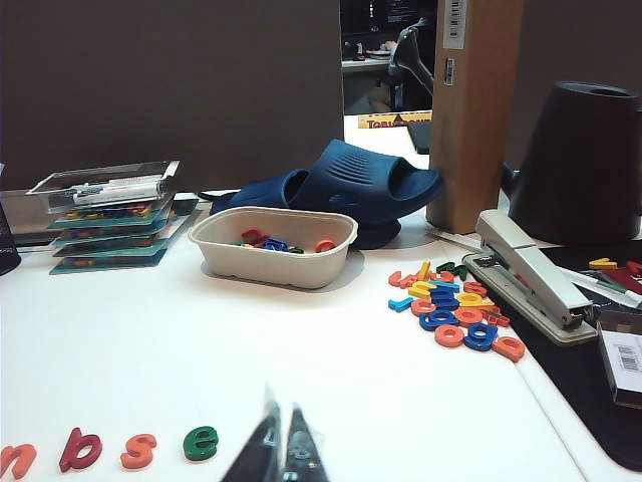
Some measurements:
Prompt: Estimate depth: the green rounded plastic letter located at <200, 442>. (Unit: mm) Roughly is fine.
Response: about 304 millimetres

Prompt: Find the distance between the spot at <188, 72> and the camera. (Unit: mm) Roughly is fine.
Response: about 658 millimetres

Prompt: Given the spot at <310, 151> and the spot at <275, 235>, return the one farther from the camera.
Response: the spot at <310, 151>

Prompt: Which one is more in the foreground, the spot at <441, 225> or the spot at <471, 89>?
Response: the spot at <471, 89>

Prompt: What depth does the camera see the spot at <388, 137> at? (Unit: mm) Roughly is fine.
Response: about 1126 millimetres

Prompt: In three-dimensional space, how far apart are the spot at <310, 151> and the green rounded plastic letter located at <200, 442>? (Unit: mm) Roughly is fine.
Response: about 501 millimetres

